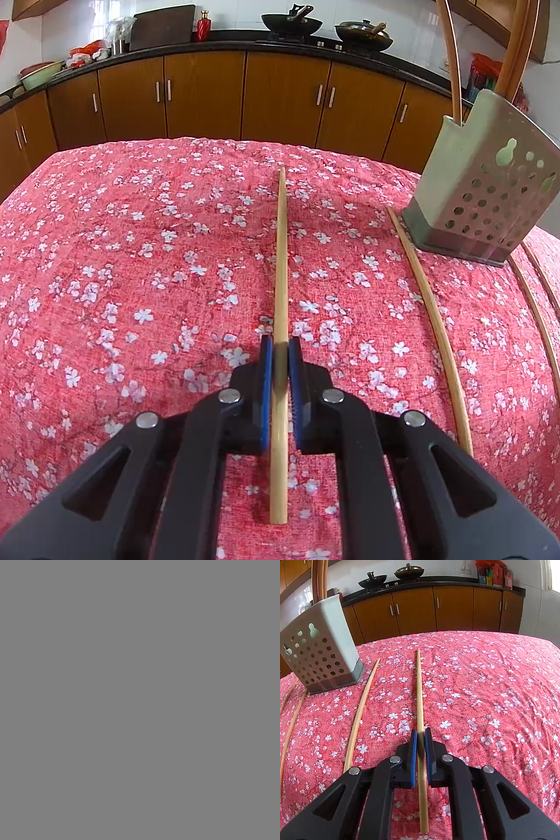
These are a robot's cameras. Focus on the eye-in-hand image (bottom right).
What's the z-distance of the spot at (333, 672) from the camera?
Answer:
Approximately 0.175 m.
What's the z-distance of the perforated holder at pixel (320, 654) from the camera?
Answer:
Approximately 0.146 m.
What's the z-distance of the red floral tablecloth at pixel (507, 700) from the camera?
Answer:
Approximately 0.145 m.
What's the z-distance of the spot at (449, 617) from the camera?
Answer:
Approximately 1.140 m.
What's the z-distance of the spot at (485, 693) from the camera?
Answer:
Approximately 0.157 m.
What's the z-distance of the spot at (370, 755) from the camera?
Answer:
Approximately 0.121 m.
